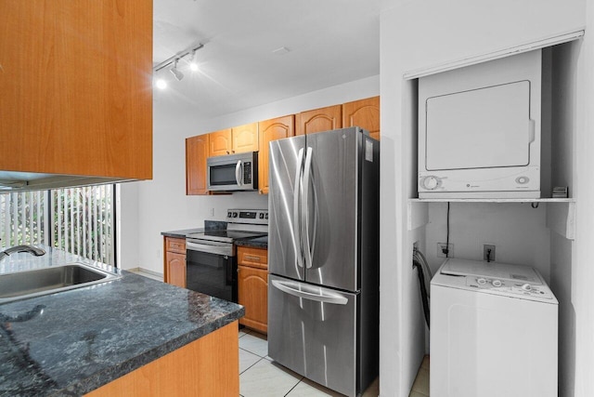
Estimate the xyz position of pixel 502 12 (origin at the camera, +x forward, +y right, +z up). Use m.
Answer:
(1.46, 1.05, 0.95)

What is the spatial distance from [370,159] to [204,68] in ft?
5.66

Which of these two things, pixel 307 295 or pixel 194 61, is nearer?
pixel 307 295

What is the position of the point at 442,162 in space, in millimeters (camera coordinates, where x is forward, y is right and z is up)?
(1703, 865, 215)

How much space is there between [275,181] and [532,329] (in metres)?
1.76

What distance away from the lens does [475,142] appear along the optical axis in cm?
161

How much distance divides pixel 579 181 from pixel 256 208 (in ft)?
9.54

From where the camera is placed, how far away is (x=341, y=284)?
1883 mm

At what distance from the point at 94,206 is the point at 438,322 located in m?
4.96

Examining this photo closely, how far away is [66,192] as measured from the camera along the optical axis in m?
4.20

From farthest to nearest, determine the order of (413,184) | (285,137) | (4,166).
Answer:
(285,137), (413,184), (4,166)

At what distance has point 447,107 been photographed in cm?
169

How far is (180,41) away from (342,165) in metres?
1.52

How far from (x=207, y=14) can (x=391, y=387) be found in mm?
2614

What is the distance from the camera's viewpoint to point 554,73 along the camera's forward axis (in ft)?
6.07

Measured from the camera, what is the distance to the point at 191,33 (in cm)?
203

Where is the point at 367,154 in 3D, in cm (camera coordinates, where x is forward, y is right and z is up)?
(195, 48, 30)

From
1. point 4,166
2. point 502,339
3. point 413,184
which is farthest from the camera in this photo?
point 413,184

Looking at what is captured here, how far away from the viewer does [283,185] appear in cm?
218

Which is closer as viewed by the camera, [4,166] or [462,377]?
[4,166]

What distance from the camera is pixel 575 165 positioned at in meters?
1.34

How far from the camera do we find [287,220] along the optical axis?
7.03ft

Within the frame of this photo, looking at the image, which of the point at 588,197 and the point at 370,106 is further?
the point at 370,106
